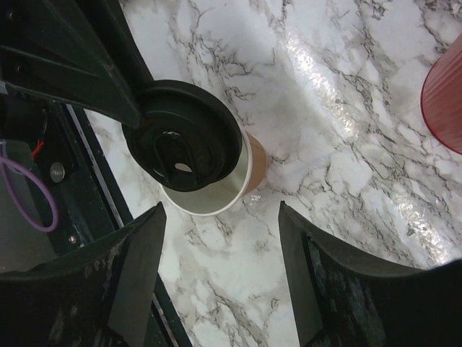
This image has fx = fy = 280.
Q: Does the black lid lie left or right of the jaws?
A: left
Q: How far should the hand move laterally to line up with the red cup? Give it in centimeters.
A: right 15.5
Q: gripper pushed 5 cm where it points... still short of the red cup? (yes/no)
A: Yes
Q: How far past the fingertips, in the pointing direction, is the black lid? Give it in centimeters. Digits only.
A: 5.4
